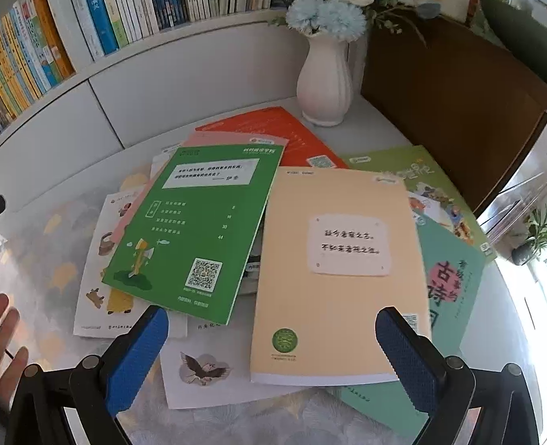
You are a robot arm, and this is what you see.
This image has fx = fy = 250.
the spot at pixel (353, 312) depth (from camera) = 19.5 centimeters.
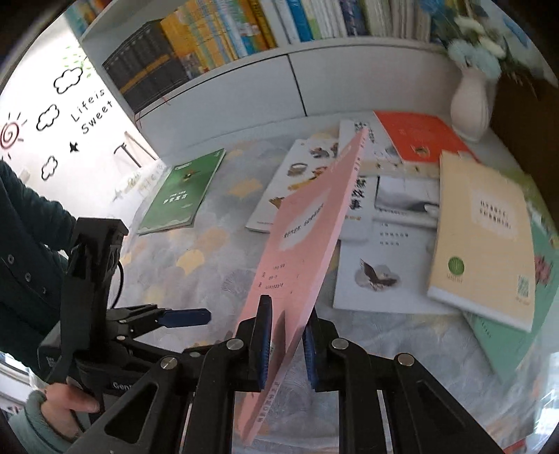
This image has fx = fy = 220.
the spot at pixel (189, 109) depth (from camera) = 45.3 centimeters.
